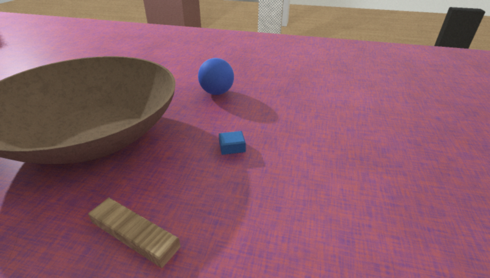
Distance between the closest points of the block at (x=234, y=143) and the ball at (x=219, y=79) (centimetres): 8
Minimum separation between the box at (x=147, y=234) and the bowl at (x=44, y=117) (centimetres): 3
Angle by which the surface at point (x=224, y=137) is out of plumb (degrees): 89
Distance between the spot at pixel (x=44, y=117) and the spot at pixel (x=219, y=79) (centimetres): 17
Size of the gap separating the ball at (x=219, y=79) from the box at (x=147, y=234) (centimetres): 16
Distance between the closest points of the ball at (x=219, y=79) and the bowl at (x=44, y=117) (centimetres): 4
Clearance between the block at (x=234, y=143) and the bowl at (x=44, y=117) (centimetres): 5
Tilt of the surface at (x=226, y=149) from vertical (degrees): 0
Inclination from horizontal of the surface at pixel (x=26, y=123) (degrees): 40
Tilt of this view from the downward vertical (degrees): 54
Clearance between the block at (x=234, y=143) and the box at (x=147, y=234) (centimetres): 8
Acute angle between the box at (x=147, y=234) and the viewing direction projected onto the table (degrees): 60
